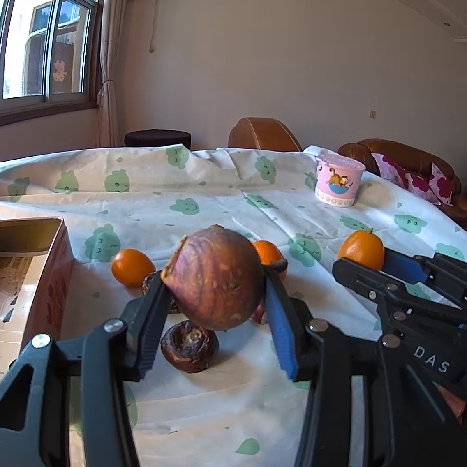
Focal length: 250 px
For the brown fruit near [190, 347] to get to the pink mug, it must be dragged across the image to the right.
the brown fruit near [190, 347] is the destination; in depth from the camera, the pink mug goes closer
To place the brownish-red round fruit near [213, 274] at the pink mug, the robot would have to move it horizontally to the right in the image.
Vertical direction in the photo, the brown fruit near [190, 347] to the brownish-red round fruit near [213, 274]: up.
